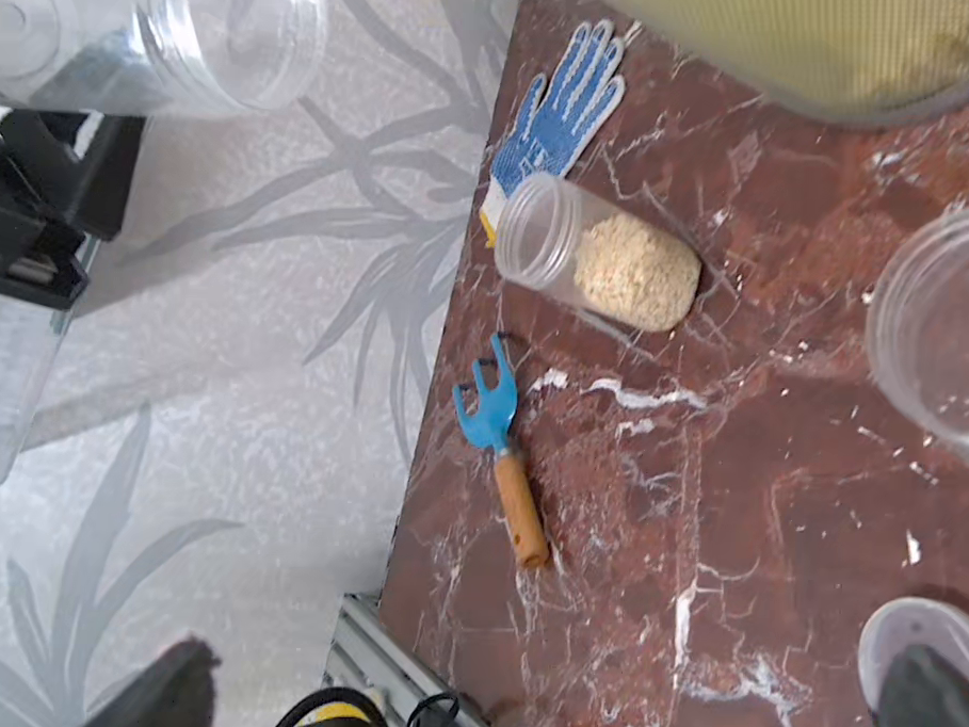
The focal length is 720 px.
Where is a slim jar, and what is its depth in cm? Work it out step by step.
Position in the image: (576, 248)
Edge pixels: (502, 216), (693, 294)
Size in pixels = sqrt((693 - 502)**2 + (294 - 216)**2) = 206 px
Real size ~ 12.9 cm
Depth = focal length * real size / size in pixels = 720 * 12.9 / 206 = 45.1 cm
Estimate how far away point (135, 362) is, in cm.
68.3
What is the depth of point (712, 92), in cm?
51.3
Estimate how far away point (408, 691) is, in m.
0.613
